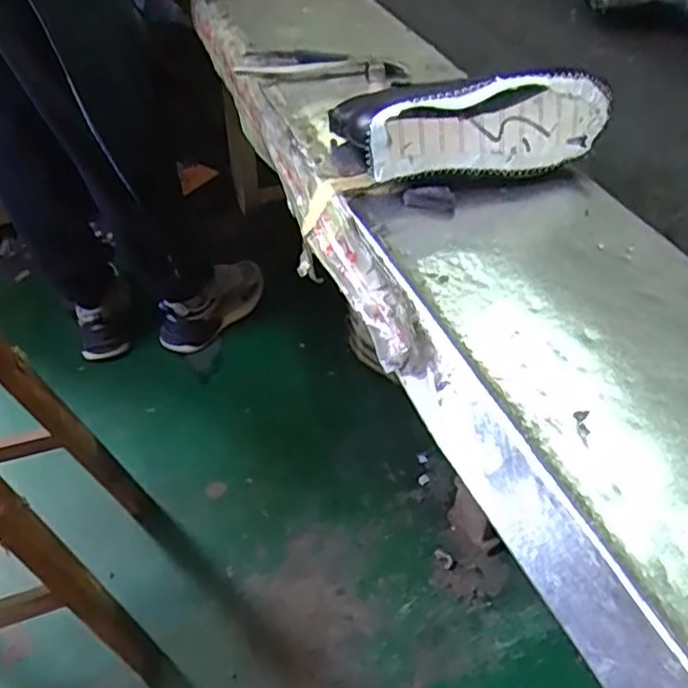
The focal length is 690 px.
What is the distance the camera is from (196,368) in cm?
141.3

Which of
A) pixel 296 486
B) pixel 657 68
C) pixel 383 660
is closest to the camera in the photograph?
pixel 657 68

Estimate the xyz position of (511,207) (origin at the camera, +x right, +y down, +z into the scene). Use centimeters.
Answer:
(15.0, -12.2, 62.0)

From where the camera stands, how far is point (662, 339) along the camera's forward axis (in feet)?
1.579

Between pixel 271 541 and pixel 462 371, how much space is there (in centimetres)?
76.8

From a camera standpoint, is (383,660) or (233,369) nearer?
(383,660)

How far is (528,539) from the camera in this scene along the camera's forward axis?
0.402 metres

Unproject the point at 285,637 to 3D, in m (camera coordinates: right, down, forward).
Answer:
(-0.089, 0.442, 1.043)

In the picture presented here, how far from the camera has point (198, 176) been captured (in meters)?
1.608

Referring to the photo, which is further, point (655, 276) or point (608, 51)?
point (608, 51)

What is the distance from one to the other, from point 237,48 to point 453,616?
866 millimetres

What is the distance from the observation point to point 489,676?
1.004m

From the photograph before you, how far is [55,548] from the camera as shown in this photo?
30.41 inches

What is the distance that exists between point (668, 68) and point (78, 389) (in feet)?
3.665

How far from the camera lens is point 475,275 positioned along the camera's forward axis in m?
0.544

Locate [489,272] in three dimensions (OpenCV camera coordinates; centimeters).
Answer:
(11.5, -5.6, 54.7)

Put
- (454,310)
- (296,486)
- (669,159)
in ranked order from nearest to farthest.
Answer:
(454,310)
(669,159)
(296,486)

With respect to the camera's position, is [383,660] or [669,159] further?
[383,660]

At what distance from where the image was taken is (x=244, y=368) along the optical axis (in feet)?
4.661

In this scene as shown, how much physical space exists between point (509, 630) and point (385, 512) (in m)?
0.267

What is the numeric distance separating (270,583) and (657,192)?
78.7cm

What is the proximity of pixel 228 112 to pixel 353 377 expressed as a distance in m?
0.618

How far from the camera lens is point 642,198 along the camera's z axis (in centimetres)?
67.8
